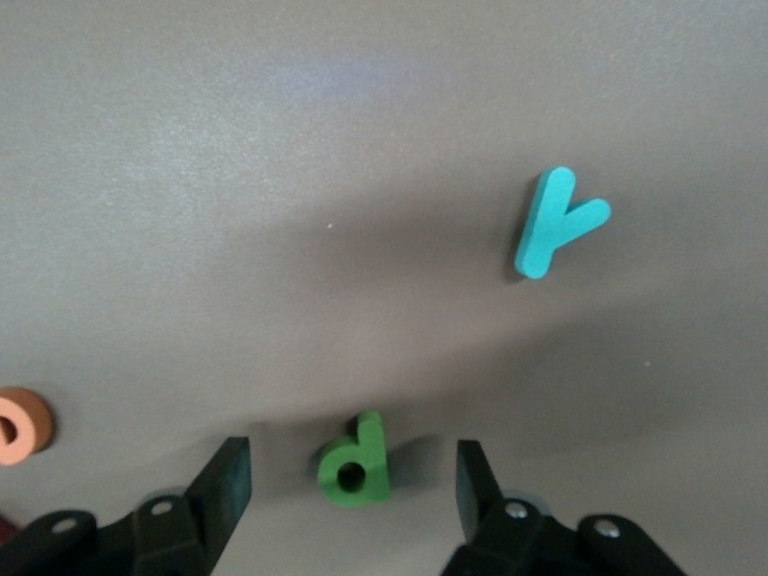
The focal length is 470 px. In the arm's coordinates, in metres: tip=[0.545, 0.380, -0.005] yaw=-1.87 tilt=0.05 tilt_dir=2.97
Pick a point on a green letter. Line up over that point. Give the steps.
Green letter: at (355, 457)
Where the gripper would land: (356, 458)
Error right in the picture ≈ 0.000 m
Error up in the picture ≈ 0.003 m
Picture right, in the arm's axes = (cos(yaw), sin(yaw)) = (cos(-1.87), sin(-1.87)) = (-0.295, -0.956)
Picture up, in the arm's axes = (-sin(yaw), cos(yaw)) = (0.956, -0.295)
Move = error right * picture right + error up * picture up = 0.000 * (-0.295, -0.956) + 0.003 * (0.956, -0.295) = (0.003, -0.001) m
Goal = tip + move = (0.545, 0.380) + (0.003, -0.001) = (0.548, 0.379) m
Distance to move = sqrt(0.003^2 + (-0.001)^2) = 0.003 m
Lined up before moving (within 0.02 m)? 0.003 < 0.02, so yes
